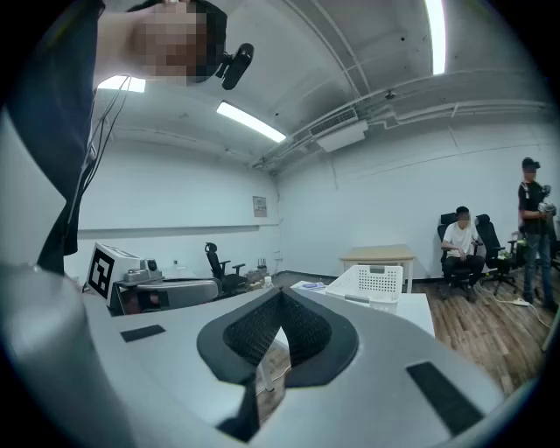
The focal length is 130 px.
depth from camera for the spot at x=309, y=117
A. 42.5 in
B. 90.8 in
B. 90.8 in
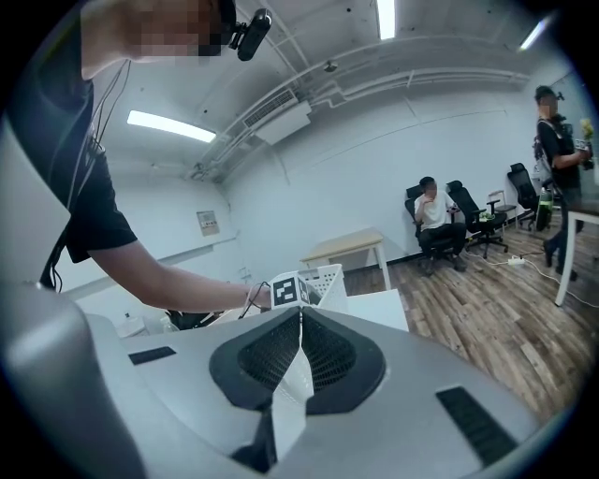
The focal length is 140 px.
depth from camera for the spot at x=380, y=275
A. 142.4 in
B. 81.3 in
B. 81.3 in
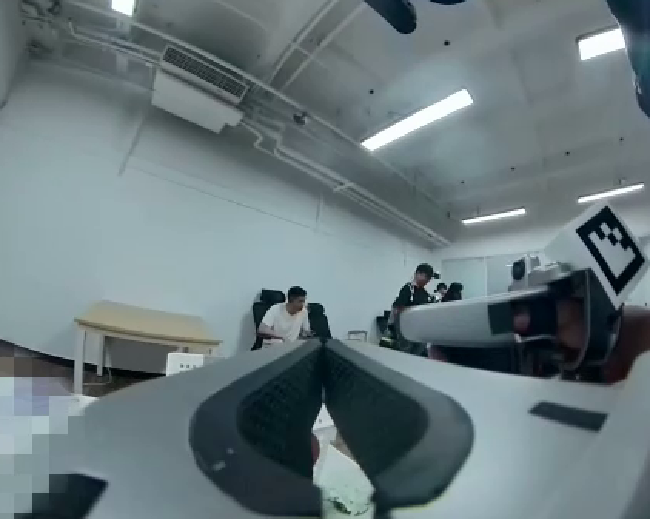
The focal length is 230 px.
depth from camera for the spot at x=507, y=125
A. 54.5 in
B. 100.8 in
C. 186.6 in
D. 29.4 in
B. 100.8 in
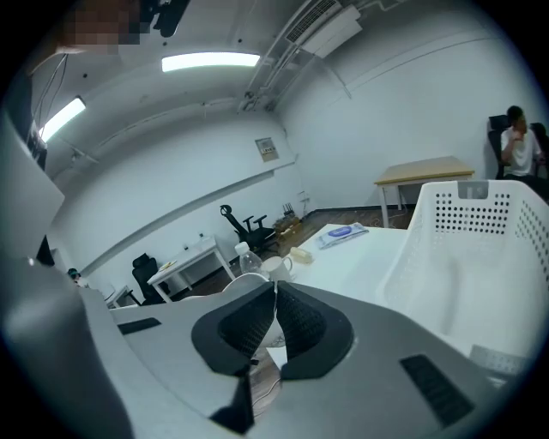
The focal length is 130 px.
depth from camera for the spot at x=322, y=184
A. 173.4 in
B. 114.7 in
B. 114.7 in
